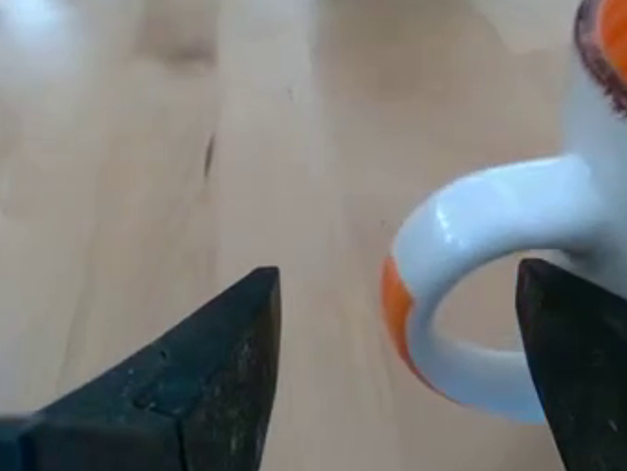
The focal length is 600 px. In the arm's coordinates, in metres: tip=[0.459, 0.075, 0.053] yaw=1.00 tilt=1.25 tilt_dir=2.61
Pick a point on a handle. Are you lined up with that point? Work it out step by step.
Handle: at (516, 208)
Spot straight below the gripper: (407, 455)
Offset right in the picture: about 0.019 m
Offset up in the picture: about -0.008 m (as if seen from straight overhead; perspective puts the point's pixel above the landing spot)
Picture right, in the arm's axes = (cos(yaw), sin(yaw)) = (cos(1.00), sin(1.00)) = (0.540, 0.841)
Picture up, in the arm's axes = (-sin(yaw), cos(yaw)) = (-0.841, 0.540)
Move = offset right * picture right + offset up * picture up = 0.019 * (0.540, 0.841) + (-0.008) * (-0.841, 0.540) = (0.017, 0.012) m
Goal = tip + move = (0.459, 0.075) + (0.017, 0.012) = (0.476, 0.087) m
Distance to move = sqrt(0.017^2 + 0.012^2) = 0.021 m
Lined up (within 0.02 m)? 0.021 >= 0.02, so no
